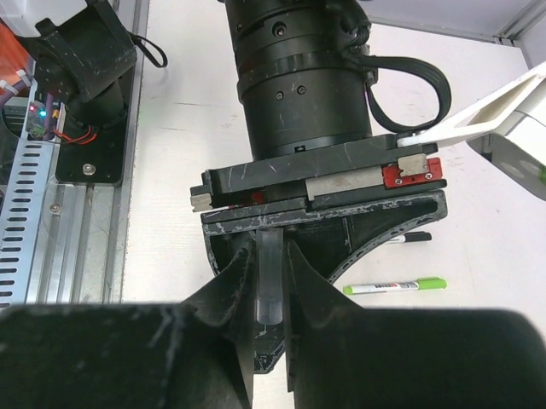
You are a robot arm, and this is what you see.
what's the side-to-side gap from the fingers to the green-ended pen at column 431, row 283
My estimate is 8 inches to the right.
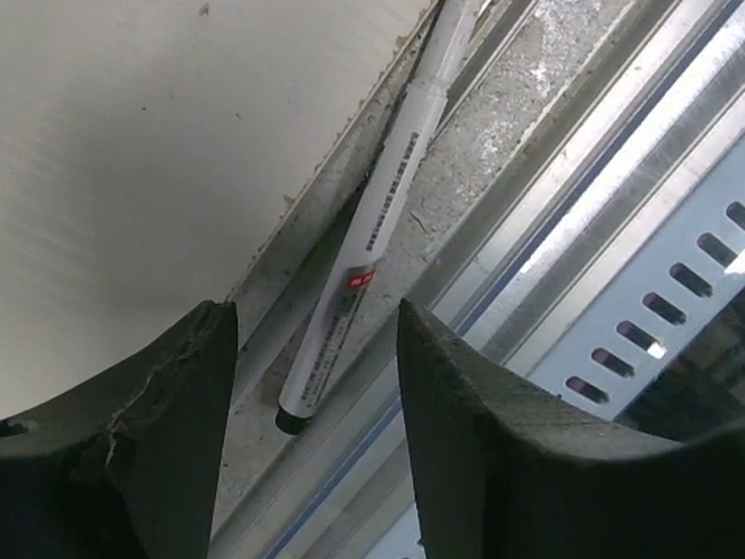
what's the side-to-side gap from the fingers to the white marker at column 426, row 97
My estimate is 1 inch to the right.
